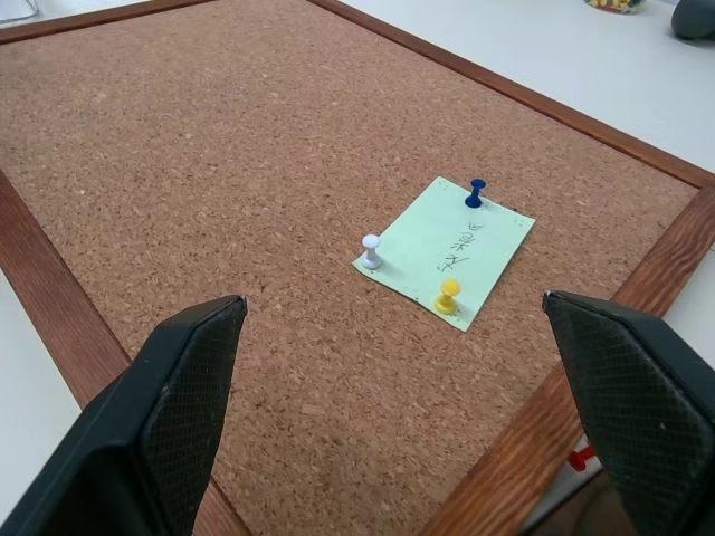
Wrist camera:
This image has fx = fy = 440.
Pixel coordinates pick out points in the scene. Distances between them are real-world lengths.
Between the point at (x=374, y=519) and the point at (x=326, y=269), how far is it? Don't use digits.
eighty-nine millimetres
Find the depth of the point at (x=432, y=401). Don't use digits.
one hundred forty millimetres
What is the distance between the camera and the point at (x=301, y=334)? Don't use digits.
one hundred fifty-three millimetres
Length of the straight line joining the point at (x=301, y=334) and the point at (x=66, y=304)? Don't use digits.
eighty-three millimetres
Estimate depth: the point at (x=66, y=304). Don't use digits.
one hundred fifty-three millimetres
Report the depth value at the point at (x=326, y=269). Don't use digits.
one hundred seventy-three millimetres
